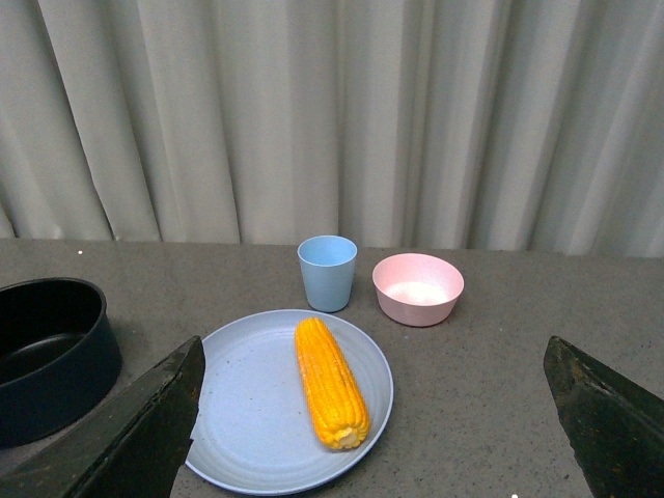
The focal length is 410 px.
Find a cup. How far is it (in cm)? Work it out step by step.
Position in the image: (326, 256)
Edges: (302, 273), (353, 273)
Apparent size = 353 - 302 = 51 px
Actual size: about 6.5 cm
Depth = focal length * actual size / apparent size = 410 * 6.5 / 51 = 52.3 cm
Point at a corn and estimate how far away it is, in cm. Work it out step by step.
Position in the image: (337, 407)
Edges: (304, 390), (353, 376)
Apparent size = sqrt((353 - 304)^2 + (390 - 376)^2) = 51 px
Actual size: about 4.9 cm
Depth = focal length * actual size / apparent size = 410 * 4.9 / 51 = 39.4 cm
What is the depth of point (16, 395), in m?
0.359
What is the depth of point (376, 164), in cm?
65.6
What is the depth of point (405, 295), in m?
0.585
